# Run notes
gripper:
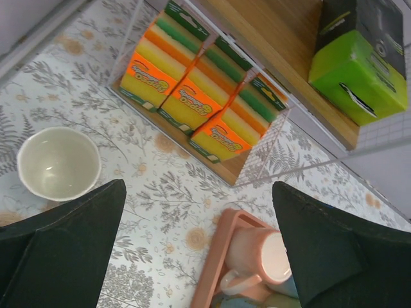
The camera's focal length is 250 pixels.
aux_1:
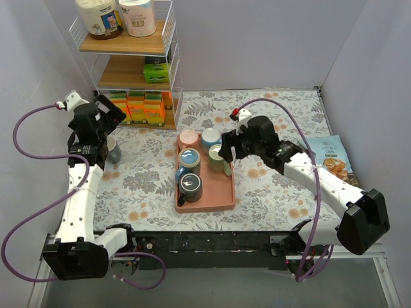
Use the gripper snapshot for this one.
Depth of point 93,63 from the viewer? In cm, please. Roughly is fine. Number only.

43

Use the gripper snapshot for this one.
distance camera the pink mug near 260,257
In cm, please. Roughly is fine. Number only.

37

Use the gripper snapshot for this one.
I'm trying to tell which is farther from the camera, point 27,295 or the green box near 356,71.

green box near 356,71

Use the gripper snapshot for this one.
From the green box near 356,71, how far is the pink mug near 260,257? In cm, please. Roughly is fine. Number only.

27

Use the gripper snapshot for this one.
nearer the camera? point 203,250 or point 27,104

point 27,104

